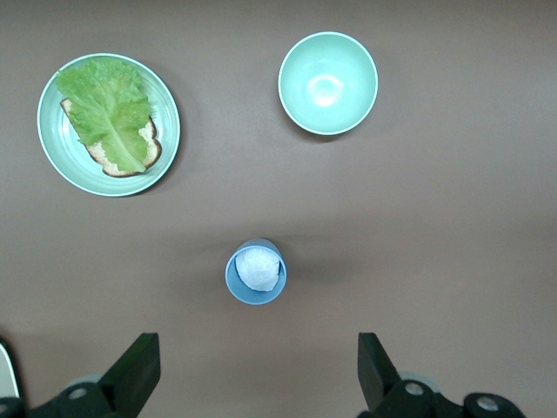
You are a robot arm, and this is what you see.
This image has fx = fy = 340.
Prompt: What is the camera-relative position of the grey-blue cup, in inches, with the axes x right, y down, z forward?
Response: (-1.7, 4.5, 18.1)

